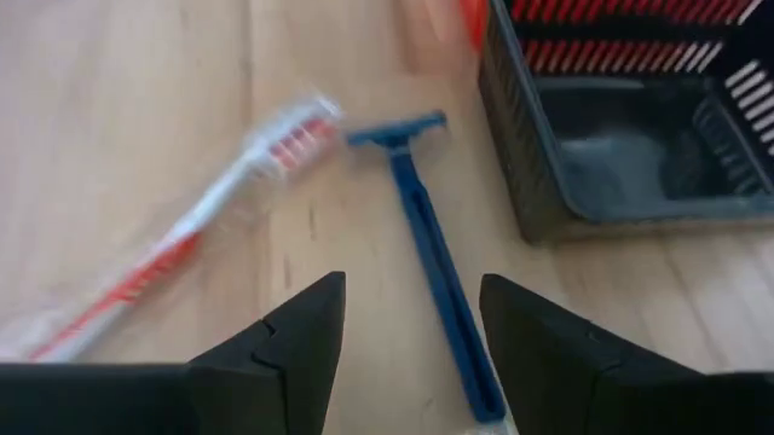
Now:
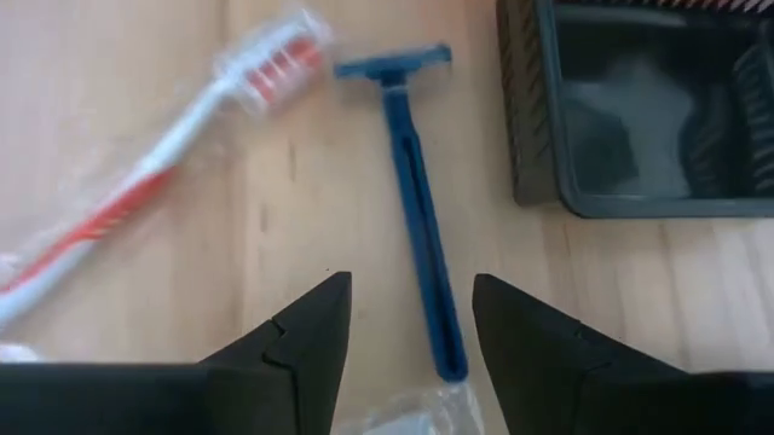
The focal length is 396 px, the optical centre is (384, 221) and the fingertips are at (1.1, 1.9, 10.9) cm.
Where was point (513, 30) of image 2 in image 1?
[496, 95]
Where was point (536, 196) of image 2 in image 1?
[540, 225]
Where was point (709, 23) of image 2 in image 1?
[661, 83]
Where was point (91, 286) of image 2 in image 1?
[122, 349]
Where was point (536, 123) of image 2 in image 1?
[530, 160]
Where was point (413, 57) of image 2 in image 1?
[413, 123]
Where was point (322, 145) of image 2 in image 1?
[338, 205]
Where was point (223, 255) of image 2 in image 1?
[249, 312]
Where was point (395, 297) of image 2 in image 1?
[419, 342]
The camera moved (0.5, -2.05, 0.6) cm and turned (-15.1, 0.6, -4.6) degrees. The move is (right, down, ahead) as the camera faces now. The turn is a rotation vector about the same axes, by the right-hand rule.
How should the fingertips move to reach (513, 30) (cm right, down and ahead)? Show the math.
In image 1: (496, 95)
Lens distortion: small
Without the rotation = (496, 95) rotated by (15.1, -0.6, 4.6) degrees = (521, -22)
Disparity in y = -22 - 30 = -52 px
Pixels from centre = -22 - 221 = -243 px
Depth = (focal length * move down - pixels from centre * move ahead) / disparity = (396 * (-2.05) - (-243) * 0.6) / (-52) = (-811.8 - (-145.8)) / (-52) = -666 / (-52) = 12.8 cm
Right of the camera = (x - centre x) * depth / focal length = (513 - 384) * 12.8 / 396 = 4.2 cm
Down from the camera = (y - centre y) * depth / focal length = (30 - 221) * 12.8 / 396 = -6.2 cm
From the fingertips = (right, down, depth) - fingertips = (4.2, -6.2, 12.8) - (1.1, 1.9, 10.9) = (3.1, -8.1, 1.9) cm
Between the fingers? no
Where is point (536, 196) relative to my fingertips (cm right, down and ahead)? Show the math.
In image 1: (540, 225)
Lens distortion: small
Without the rotation = (540, 225) rotated by (15.1, -0.6, 4.6) degrees = (543, 132)
Disparity in y = 132 - 196 = -64 px
Pixels from centre = 132 - 221 = -89 px
Depth = (focal length * move down - pixels from centre * move ahead) / disparity = (396 * (-2.05) - (-89) * 0.6) / (-64) = (-811.8 - (-53.4)) / (-64) = -758.4 / (-64) = 11.8 cm
Right of the camera = (x - centre x) * depth / focal length = (536 - 384) * 11.8 / 396 = 4.5 cm
Down from the camera = (y - centre y) * depth / focal length = (196 - 221) * 11.8 / 396 = -0.7 cm
From the fingertips = (right, down, depth) - fingertips = (4.5, -0.7, 11.8) - (1.1, 1.9, 10.9) = (3.4, -2.6, 0.9) cm
Between the fingers? no
